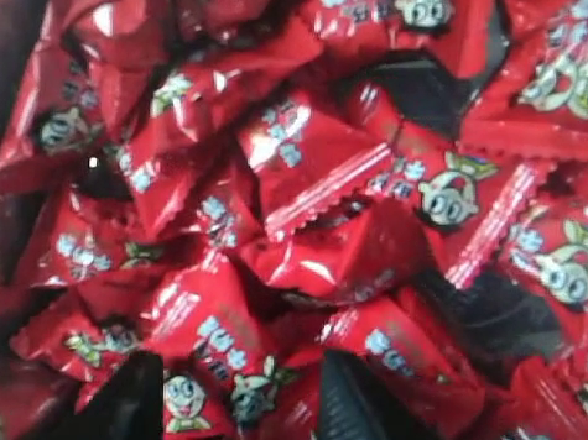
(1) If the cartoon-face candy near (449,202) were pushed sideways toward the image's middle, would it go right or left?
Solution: Left
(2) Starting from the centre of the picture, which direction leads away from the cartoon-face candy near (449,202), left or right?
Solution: Left
